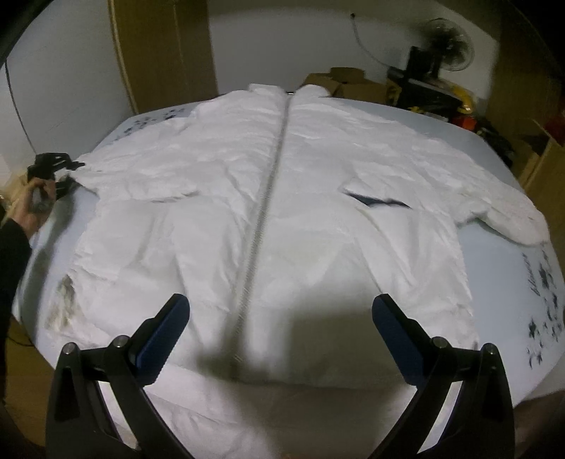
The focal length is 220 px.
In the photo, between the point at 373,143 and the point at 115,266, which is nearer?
the point at 115,266

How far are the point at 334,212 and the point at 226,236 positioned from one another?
11.5cm

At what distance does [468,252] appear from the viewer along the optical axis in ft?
0.723

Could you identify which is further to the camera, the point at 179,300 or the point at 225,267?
the point at 225,267

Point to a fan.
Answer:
(445,35)

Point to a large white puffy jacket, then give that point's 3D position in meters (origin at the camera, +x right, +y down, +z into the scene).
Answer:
(275, 212), at (-0.006, -0.026, 0.239)

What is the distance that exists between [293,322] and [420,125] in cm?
62.1

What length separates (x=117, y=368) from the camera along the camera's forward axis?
0.047m

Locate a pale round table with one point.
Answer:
(512,268)

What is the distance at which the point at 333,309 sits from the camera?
0.164m

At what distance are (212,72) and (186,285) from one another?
2.002 metres

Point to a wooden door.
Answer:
(166,53)

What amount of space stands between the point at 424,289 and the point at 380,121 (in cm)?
38.7

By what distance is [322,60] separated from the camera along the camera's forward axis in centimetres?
130.9

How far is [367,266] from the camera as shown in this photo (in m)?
0.182

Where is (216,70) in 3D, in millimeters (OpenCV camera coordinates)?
(-576, -1455, 1430)

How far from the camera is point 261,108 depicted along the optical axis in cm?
40.0

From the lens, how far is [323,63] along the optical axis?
132.9cm

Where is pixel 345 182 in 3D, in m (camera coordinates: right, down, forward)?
(0.079, -0.067, 0.259)

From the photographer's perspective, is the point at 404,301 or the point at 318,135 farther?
the point at 318,135

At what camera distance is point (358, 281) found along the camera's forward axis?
0.570ft
